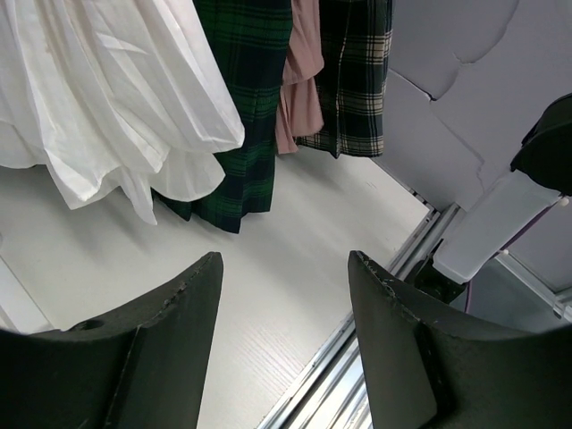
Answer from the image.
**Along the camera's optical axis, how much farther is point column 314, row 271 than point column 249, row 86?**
~21 cm

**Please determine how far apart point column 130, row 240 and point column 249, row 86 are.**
~30 cm

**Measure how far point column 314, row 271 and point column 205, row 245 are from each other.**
~19 cm

